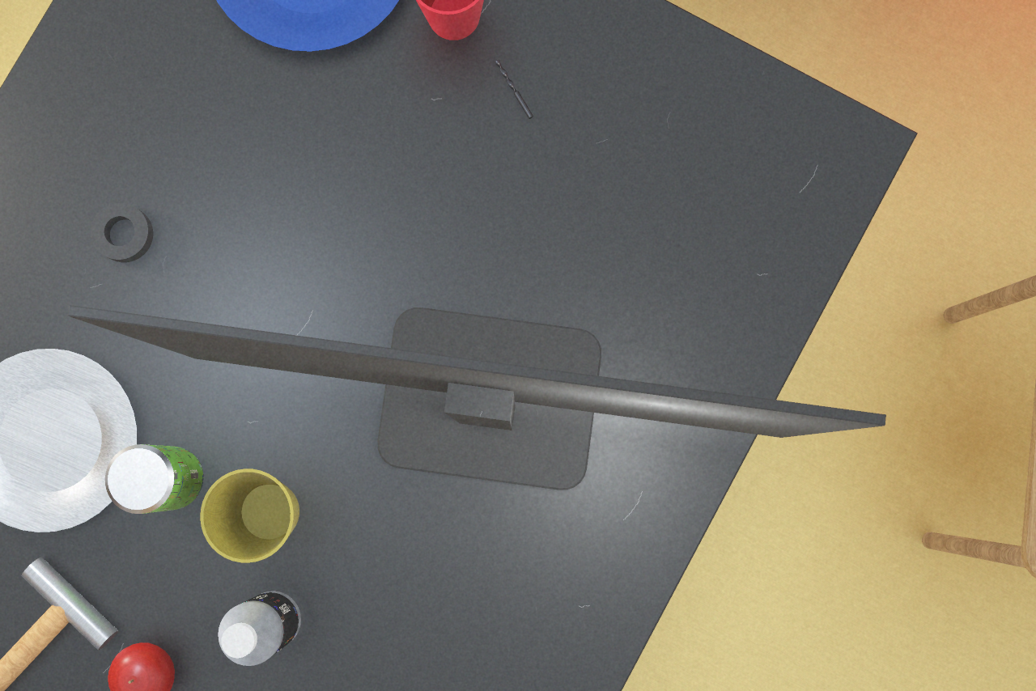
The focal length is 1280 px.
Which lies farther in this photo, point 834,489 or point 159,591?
point 834,489

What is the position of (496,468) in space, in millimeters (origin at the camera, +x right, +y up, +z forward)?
(-22, -128, 1328)

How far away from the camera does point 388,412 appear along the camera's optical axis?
1334 millimetres

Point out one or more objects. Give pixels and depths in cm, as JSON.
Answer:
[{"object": "hammer", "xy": [53, 621], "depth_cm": 129.9}]

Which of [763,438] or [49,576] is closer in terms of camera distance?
[49,576]

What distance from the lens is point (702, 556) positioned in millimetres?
2127

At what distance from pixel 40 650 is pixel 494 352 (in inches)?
21.79

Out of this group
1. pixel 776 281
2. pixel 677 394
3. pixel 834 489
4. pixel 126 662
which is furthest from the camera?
pixel 834 489

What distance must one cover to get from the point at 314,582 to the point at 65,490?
0.906 feet

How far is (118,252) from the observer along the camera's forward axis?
4.400ft

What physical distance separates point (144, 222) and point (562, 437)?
494 mm

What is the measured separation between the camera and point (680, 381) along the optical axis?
4.416 ft

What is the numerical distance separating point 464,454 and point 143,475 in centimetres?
32.1

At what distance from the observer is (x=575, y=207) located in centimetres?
136.4

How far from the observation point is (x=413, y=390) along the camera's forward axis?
1336 millimetres

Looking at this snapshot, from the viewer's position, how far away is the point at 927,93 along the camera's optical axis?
2.201 metres

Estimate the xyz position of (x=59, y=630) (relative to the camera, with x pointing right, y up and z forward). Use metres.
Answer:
(-0.468, -0.291, 1.307)

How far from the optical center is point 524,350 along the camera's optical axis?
1.339 metres
